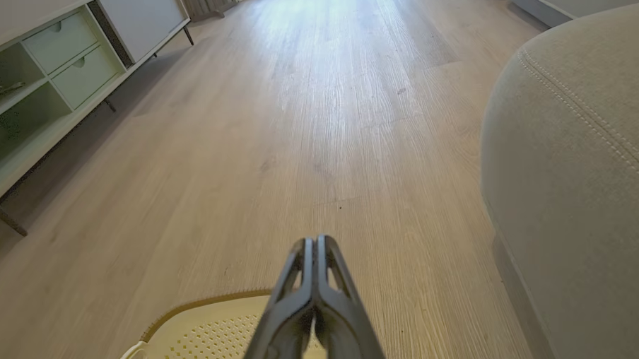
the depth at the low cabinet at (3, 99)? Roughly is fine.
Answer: Somewhere near 119 cm.
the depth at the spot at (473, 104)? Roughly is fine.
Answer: Somewhere near 96 cm.
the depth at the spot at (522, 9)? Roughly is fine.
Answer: Somewhere near 135 cm.
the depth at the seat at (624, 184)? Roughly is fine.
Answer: Somewhere near 24 cm.
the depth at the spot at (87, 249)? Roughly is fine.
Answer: Somewhere near 97 cm.
